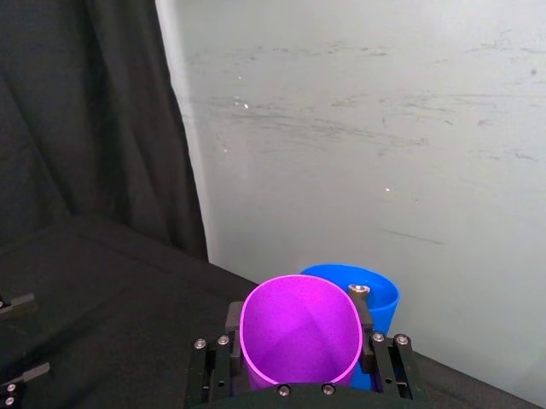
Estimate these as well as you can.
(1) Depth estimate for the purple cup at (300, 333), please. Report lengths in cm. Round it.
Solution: It's roughly 17 centimeters from the lens.
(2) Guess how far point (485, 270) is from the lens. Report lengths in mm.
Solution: About 576 millimeters.
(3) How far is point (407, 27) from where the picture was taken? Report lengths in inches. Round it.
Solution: Point (407, 27) sits about 19 inches away.
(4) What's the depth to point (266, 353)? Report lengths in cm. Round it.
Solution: It's roughly 17 centimeters from the lens.
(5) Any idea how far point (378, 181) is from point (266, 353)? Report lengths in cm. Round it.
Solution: approx 51 centimeters
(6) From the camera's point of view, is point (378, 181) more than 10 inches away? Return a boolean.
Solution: true
